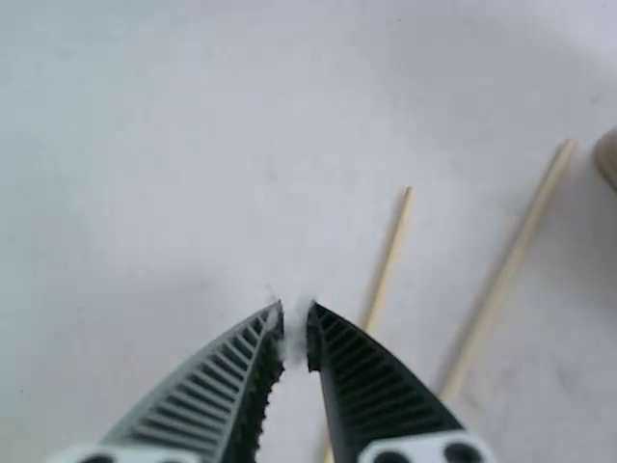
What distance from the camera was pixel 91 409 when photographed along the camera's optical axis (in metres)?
0.185

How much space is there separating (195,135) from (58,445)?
148 mm

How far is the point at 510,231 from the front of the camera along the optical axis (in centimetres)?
19.7

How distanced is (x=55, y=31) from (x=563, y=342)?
293mm

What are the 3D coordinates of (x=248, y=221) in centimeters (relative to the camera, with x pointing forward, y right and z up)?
(20.2, -2.3, 0.2)

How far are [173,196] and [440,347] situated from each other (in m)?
0.138

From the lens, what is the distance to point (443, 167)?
0.674 ft

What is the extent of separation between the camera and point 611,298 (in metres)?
0.189

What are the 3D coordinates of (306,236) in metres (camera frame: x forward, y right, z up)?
(0.199, 0.003, -0.005)

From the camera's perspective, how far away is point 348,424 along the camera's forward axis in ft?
0.277

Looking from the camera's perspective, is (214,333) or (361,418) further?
(214,333)

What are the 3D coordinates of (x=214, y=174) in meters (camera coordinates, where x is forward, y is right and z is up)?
(0.209, -0.040, 0.025)

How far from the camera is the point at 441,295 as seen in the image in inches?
7.55

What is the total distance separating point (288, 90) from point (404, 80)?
5.9 centimetres

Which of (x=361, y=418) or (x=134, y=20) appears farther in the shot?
(x=134, y=20)

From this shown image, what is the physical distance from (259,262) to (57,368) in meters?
0.099

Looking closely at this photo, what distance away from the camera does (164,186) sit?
209mm

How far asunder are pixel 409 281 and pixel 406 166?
0.054 m

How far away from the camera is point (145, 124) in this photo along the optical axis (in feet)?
0.717

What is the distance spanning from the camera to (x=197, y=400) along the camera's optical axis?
0.089 meters
